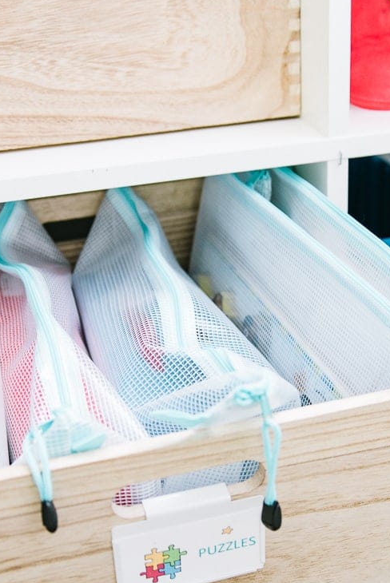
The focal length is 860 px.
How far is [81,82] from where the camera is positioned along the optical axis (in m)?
0.69

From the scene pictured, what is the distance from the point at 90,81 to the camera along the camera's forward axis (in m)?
0.69

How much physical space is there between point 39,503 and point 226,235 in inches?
14.1

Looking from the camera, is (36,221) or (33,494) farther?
(36,221)

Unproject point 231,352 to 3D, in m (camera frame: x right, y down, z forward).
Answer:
(0.03, 0.04, 0.61)

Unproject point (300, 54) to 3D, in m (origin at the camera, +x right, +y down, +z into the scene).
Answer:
(0.09, -0.20, 0.72)

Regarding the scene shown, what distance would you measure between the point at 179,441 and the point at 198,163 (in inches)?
10.2

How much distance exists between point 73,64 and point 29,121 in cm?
6

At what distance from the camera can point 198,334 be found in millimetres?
636

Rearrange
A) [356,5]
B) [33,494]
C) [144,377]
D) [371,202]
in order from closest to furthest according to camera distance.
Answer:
[33,494]
[144,377]
[356,5]
[371,202]

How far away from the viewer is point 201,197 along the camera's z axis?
85 cm

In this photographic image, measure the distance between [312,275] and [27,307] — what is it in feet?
0.79

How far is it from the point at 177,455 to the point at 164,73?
0.34 meters

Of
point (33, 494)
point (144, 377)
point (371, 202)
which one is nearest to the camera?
point (33, 494)

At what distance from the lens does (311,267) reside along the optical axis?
627 mm

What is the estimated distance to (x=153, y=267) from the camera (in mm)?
705

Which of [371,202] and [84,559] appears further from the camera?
[371,202]

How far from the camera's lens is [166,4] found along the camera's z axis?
68 cm

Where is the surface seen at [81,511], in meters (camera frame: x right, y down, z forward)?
(-0.06, 0.13, 0.49)

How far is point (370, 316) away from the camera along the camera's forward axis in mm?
559

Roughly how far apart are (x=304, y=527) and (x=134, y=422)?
0.13 metres

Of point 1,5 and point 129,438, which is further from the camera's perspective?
point 1,5

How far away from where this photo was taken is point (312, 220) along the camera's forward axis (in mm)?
703
